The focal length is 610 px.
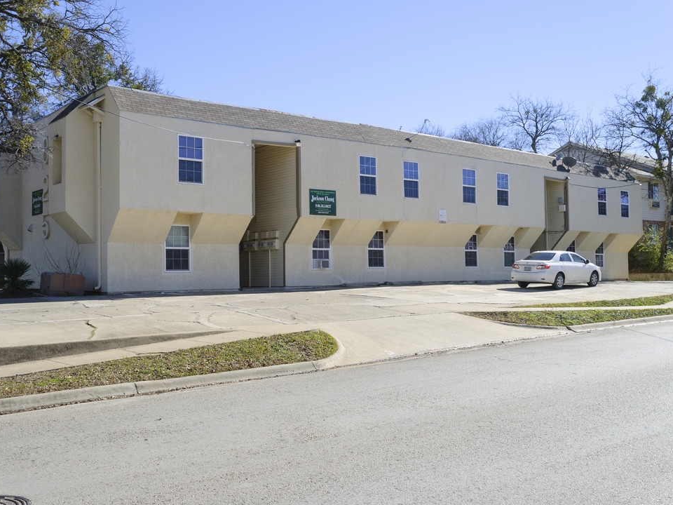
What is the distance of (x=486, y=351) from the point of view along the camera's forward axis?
11882mm

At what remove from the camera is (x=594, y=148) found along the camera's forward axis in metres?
48.0

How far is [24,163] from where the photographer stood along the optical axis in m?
23.3

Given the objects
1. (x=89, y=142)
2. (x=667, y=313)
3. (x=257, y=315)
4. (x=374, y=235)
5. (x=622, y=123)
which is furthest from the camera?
(x=622, y=123)

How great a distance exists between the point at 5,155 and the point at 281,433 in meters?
25.7

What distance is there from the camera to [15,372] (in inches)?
364

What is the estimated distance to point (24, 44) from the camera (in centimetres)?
1831

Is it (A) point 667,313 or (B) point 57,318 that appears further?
(A) point 667,313

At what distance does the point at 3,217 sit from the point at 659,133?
127ft

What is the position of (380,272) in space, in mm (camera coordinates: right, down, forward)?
(1950, 890, 27192)

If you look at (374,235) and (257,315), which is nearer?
(257,315)

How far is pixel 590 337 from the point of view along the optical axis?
13.6 metres

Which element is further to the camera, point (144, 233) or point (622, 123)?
point (622, 123)

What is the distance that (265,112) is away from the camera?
945 inches

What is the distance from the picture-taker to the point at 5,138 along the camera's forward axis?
2174cm

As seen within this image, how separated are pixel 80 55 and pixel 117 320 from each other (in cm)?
960

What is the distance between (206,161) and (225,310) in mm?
7284

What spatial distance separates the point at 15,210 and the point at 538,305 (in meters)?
22.6

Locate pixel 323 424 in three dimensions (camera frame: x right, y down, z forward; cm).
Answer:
(-14, 182, 645)

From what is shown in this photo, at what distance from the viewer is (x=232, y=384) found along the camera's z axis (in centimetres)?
908

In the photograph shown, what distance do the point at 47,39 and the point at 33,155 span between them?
6.81 meters

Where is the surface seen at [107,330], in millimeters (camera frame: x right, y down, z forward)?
(-4520, 1544, 12044)

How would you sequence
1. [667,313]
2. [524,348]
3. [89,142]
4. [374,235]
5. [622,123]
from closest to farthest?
[524,348] < [667,313] < [89,142] < [374,235] < [622,123]
